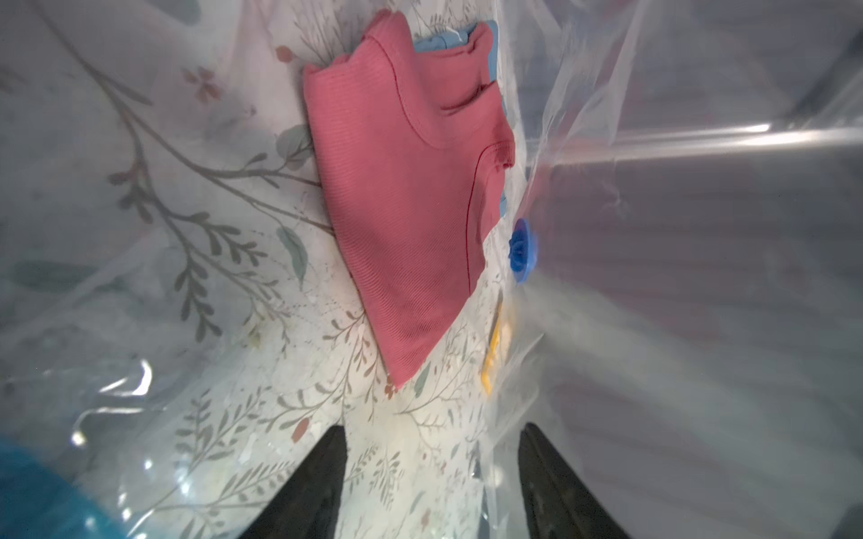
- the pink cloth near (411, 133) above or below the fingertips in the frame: Above
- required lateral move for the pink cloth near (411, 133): Left
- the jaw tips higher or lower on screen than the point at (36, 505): Higher
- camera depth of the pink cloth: 16.9 cm
